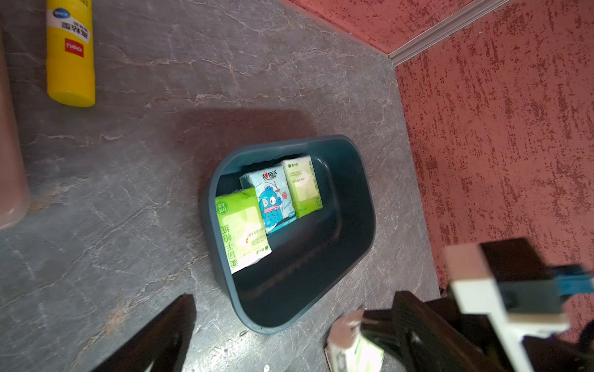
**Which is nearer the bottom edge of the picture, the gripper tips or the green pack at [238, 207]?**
The gripper tips are nearer the bottom of the picture than the green pack at [238, 207].

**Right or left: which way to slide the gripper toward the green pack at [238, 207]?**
Going by the photo, left.

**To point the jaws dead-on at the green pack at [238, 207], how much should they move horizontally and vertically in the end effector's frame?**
Shift 5.7 cm left and 2.7 cm down.

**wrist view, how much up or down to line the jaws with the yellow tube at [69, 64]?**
Shift 9.3 cm up to line up.

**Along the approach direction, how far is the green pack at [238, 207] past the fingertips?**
I'd say 11.8 cm.

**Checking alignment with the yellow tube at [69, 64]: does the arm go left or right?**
The answer is left.

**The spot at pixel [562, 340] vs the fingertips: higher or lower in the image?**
The spot at pixel [562, 340] is lower in the image.

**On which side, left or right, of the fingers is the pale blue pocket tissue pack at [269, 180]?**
My answer: left.

